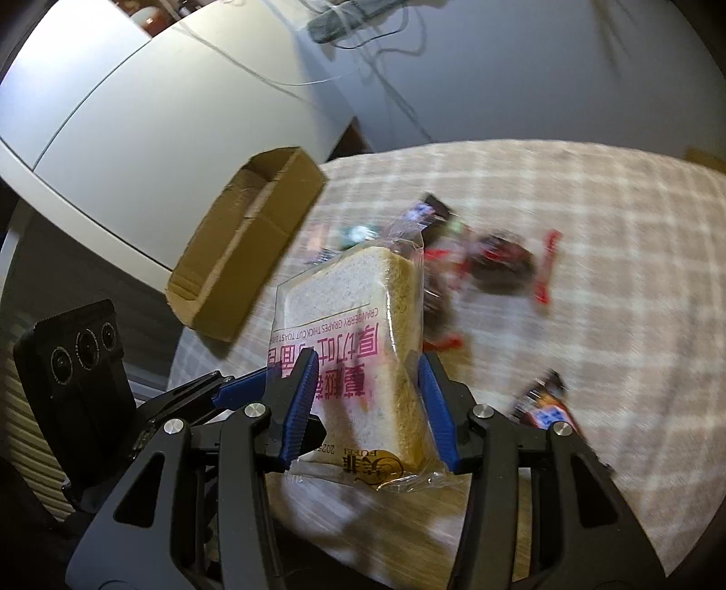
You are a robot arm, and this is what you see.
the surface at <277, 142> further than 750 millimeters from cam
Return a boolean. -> False
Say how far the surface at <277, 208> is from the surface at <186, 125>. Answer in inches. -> 11.8 inches.
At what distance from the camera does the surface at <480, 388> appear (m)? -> 0.162 meters.
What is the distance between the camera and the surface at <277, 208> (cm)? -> 30.8 centimeters.
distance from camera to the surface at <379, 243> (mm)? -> 131 millimeters.
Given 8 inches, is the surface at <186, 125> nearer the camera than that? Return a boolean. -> False
